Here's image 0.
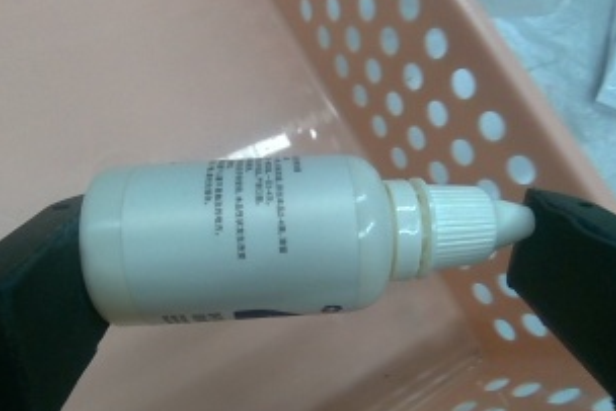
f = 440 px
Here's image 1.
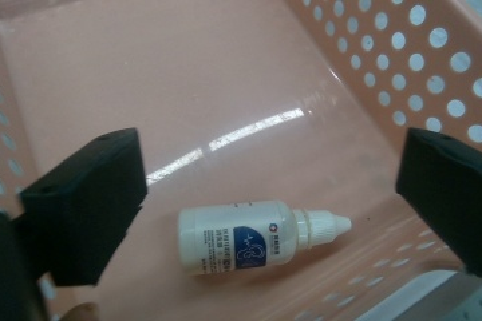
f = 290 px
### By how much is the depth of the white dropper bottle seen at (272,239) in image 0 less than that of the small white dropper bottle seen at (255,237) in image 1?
6.0 centimeters

